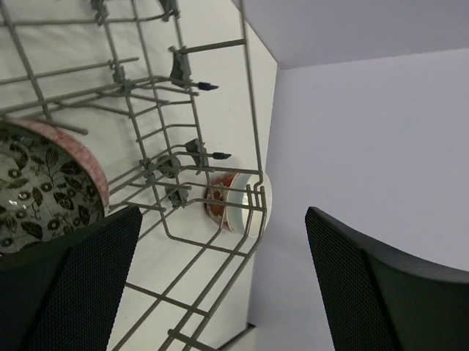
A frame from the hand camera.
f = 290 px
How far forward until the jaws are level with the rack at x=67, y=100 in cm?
15.9 cm.
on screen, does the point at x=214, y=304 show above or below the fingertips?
Below.
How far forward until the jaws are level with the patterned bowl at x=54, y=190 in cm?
6.3 cm.
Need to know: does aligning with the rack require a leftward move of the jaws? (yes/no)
Yes.
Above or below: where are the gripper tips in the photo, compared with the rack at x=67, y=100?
Below.
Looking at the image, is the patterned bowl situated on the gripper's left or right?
Left.
